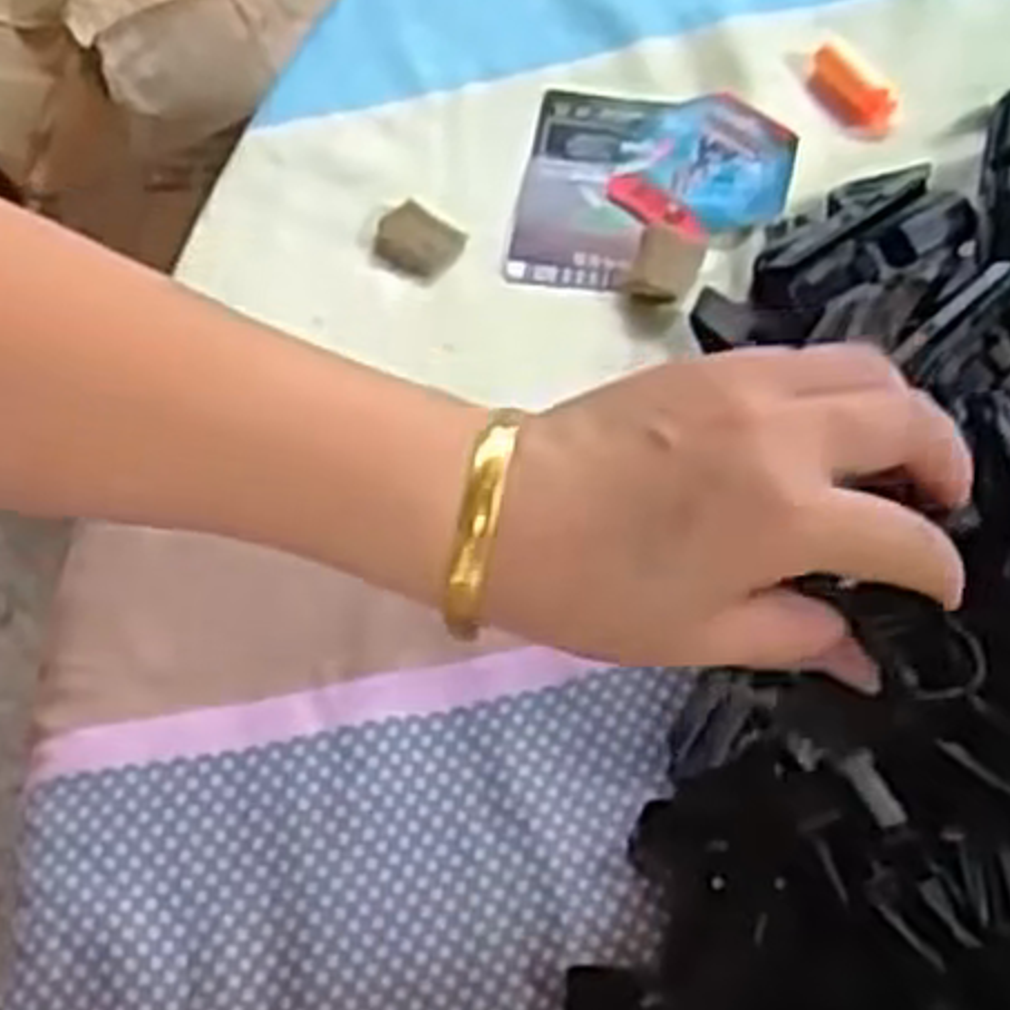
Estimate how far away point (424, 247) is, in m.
0.56
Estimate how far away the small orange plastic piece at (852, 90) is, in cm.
59.3
